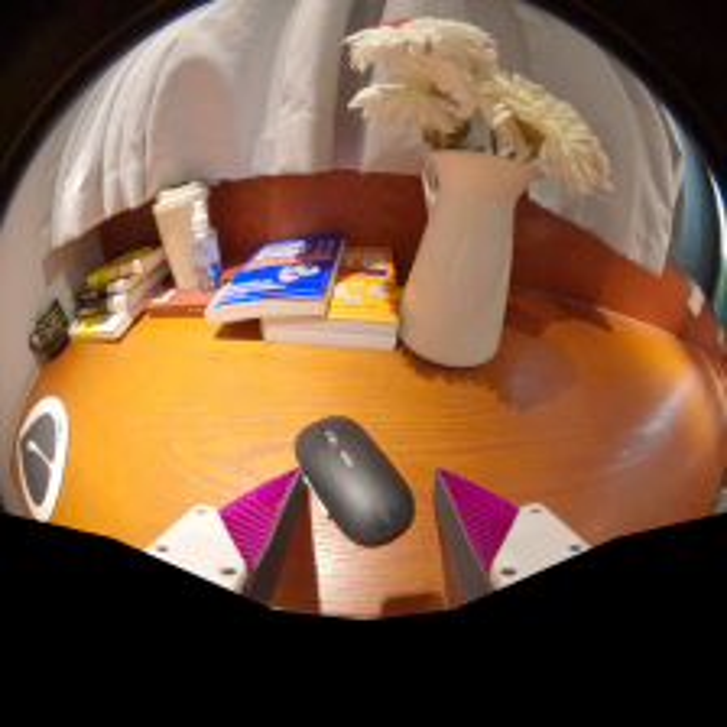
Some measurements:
The camera depth at the spot at column 280, row 355 is 12.0 inches.
The camera depth at the spot at column 582, row 306 is 17.9 inches.
The camera depth at the spot at column 296, row 455 is 7.8 inches.
